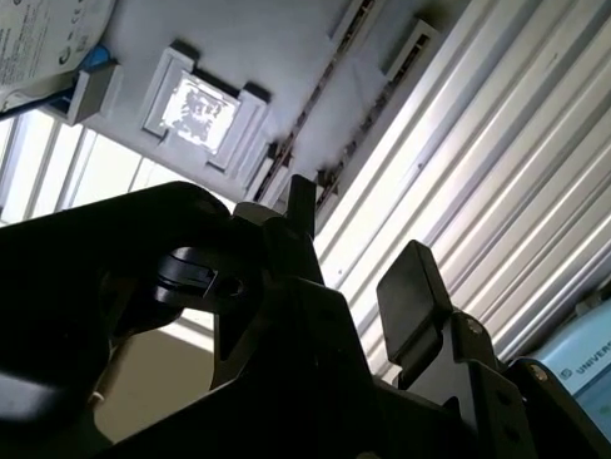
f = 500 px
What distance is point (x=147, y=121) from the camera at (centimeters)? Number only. 30.9
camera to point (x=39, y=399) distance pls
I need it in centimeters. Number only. 6.4
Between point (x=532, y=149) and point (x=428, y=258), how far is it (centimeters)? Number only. 21.6
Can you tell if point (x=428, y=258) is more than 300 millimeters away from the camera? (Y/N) N
